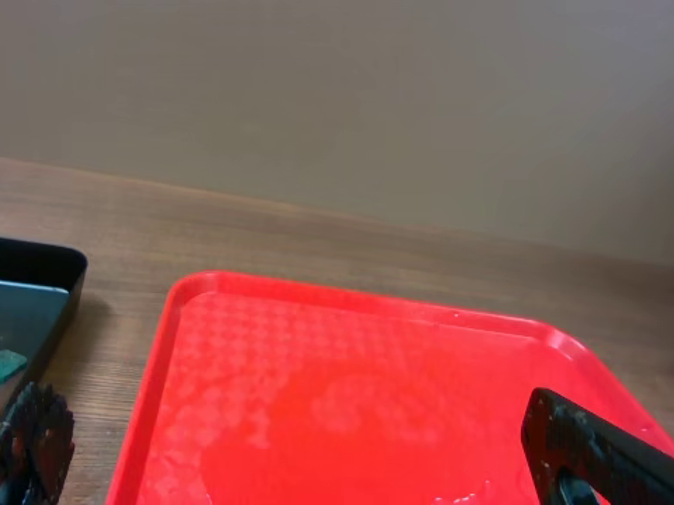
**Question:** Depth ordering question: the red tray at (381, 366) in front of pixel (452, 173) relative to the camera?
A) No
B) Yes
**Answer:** B

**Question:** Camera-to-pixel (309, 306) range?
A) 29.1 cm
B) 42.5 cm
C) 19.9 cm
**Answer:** B

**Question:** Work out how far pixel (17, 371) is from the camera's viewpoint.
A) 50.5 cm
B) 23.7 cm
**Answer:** B

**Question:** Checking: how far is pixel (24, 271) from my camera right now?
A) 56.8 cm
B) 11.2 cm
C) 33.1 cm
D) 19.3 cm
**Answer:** C

